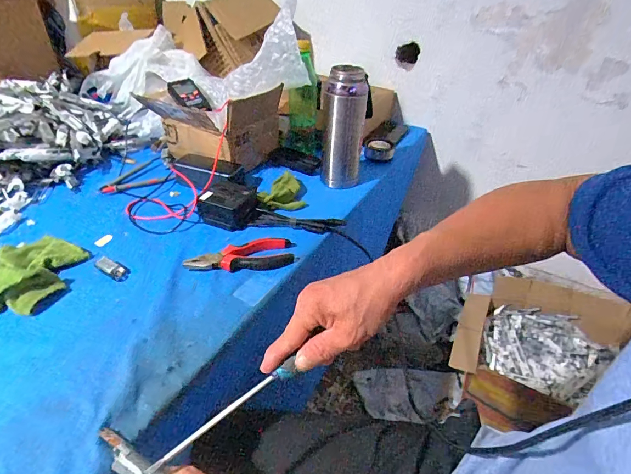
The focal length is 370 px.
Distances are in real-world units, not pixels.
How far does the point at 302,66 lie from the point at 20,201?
0.57m

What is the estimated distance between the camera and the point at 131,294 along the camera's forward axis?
50.2 cm

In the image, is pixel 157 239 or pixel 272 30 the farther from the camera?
pixel 272 30

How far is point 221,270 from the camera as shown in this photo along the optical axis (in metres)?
0.54

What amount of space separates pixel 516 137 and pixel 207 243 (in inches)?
30.20

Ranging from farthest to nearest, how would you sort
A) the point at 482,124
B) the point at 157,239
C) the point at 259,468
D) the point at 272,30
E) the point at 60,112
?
the point at 482,124
the point at 60,112
the point at 272,30
the point at 157,239
the point at 259,468

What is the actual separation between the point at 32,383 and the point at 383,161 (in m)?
0.70

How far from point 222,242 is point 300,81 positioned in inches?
13.57

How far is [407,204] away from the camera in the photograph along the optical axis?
1004 millimetres

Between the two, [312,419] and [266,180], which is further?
[266,180]

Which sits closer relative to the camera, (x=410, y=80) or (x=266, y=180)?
(x=266, y=180)

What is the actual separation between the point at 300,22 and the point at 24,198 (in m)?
1.05

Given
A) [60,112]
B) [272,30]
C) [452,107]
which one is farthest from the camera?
[452,107]

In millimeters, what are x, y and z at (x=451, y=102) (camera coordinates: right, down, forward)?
(369, -363, 991)

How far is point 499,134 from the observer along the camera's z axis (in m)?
0.90

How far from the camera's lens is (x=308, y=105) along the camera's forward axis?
2.737 ft

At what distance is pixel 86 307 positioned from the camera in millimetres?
480

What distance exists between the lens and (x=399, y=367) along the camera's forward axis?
107.1 centimetres

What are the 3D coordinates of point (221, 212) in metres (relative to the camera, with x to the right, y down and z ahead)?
(-0.156, -0.041, 0.612)

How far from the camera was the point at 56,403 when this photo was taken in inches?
15.09

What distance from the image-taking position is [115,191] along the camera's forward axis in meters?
0.69

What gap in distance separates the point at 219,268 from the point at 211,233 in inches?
3.73

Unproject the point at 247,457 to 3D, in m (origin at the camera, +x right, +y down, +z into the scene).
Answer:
(-0.086, 0.279, 0.472)
